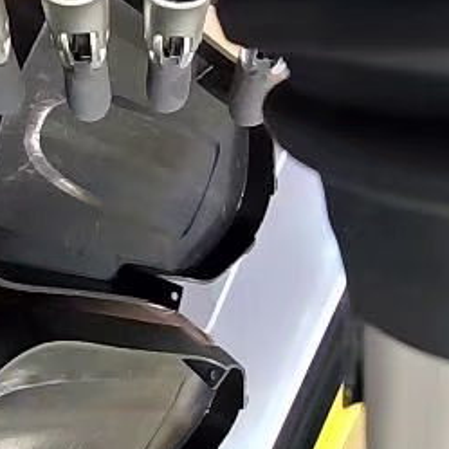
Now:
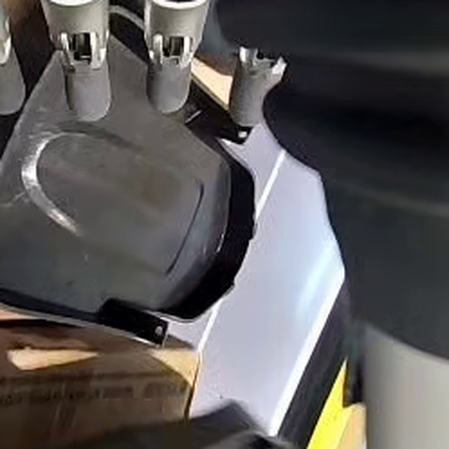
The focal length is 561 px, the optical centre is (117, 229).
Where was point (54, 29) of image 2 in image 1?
on the gripper
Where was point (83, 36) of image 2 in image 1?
on the gripper
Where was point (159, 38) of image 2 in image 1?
on the gripper
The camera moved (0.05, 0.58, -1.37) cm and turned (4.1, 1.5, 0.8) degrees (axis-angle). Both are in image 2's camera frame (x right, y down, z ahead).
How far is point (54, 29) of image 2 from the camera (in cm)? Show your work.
In image 1: it moves with the camera, so can't triangulate
Depth ~ 15.8 cm
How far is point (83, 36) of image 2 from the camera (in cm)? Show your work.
In image 1: it moves with the camera, so can't triangulate
Depth ~ 15.9 cm
